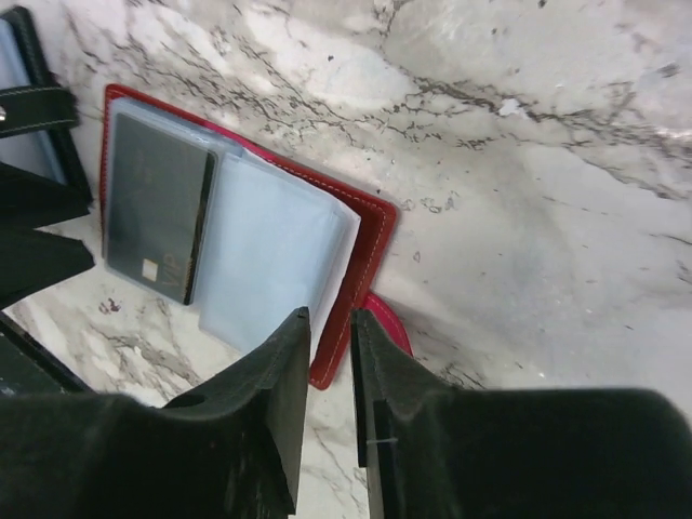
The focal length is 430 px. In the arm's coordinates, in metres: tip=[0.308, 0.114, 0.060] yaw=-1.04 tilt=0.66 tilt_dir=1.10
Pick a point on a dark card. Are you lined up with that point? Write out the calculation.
Dark card: pixel (162, 173)
Where the gripper would land if it went straight down: (374, 278)
Gap right in the picture ~ -0.101 m
Gap up in the picture ~ 0.044 m
Picture right, in the arm's axes = (cos(yaw), sin(yaw)) = (cos(-1.04), sin(-1.04)) = (0.506, -0.862)
Picture up, in the arm's axes = (-sin(yaw), cos(yaw)) = (0.862, 0.506)
Move = gap right * picture right + gap up * picture up = -0.101 * (0.506, -0.862) + 0.044 * (0.862, 0.506) = (-0.013, 0.109) m
Target = tip + move = (0.308, 0.114) + (-0.013, 0.109) = (0.295, 0.223) m
Length of the move = sqrt((-0.013)**2 + 0.109**2) = 0.110 m
Lined up (within 0.02 m)? 0.110 >= 0.02, so no
